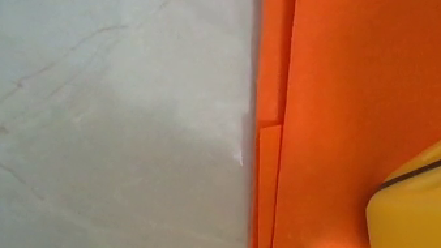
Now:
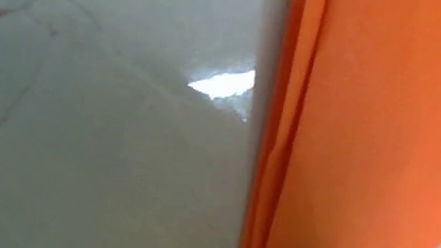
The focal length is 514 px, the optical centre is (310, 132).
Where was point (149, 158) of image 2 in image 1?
out of view
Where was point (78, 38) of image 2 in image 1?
[4, 191]
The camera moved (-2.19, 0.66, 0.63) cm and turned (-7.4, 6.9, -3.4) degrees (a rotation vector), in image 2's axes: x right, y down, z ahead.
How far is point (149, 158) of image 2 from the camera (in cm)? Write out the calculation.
Same point in image 1: out of view, so can't triangulate
Depth by eye ≈ 6.2 cm
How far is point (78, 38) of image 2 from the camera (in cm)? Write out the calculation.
Same point in image 1: (4, 191)
Lens distortion: too large to triangulate
Depth by eye ≈ 5.2 cm
